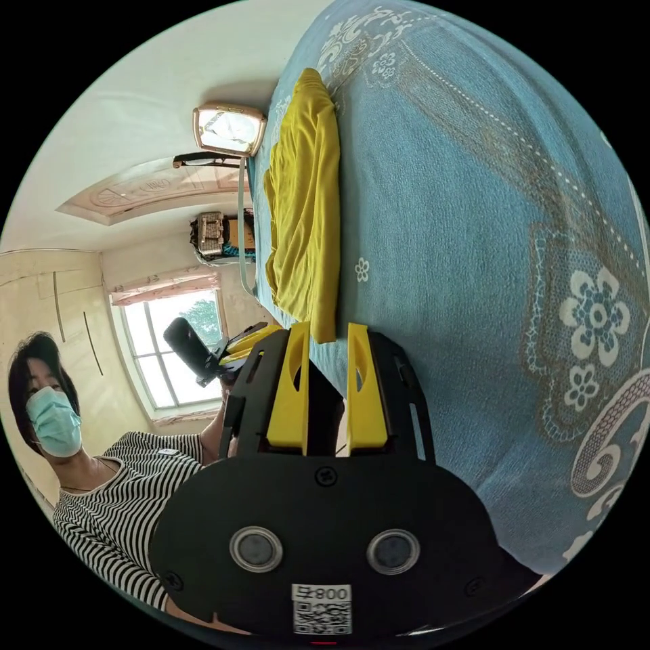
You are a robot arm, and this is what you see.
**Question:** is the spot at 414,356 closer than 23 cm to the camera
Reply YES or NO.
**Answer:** YES.

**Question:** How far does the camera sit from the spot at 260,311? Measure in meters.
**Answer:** Around 3.662 m.

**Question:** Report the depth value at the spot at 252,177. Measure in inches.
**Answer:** Around 38.4 in.

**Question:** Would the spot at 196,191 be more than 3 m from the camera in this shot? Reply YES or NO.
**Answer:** NO.

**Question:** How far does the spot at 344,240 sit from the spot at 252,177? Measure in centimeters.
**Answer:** Around 129.9 cm.

